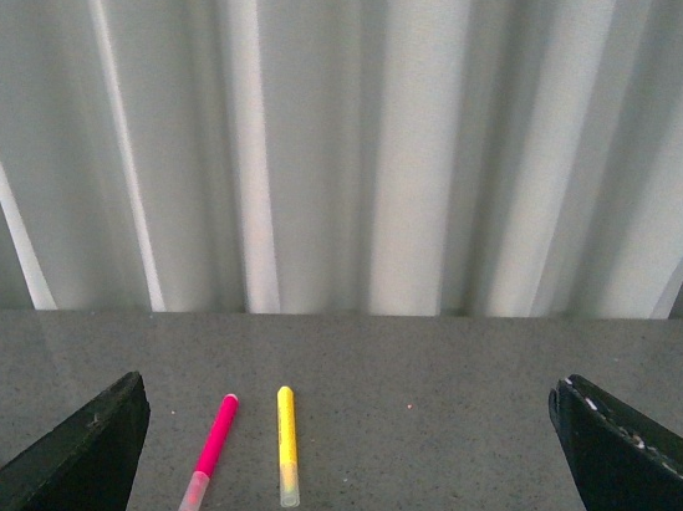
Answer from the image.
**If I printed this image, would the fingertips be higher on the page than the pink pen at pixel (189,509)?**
yes

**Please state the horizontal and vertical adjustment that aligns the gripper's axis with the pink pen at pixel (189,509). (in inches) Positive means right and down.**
(-3.9, 11.5)

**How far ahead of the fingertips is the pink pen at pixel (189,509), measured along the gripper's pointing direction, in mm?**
176

